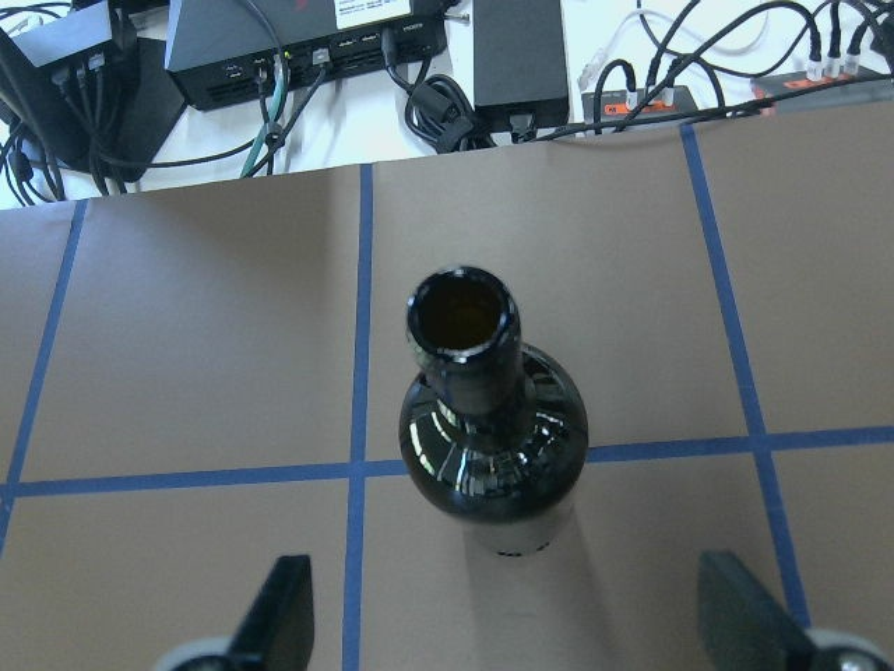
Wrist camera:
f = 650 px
[request] Find the depth of the bottle. In m, please. A rough figure will do.
[reply] 0.20 m
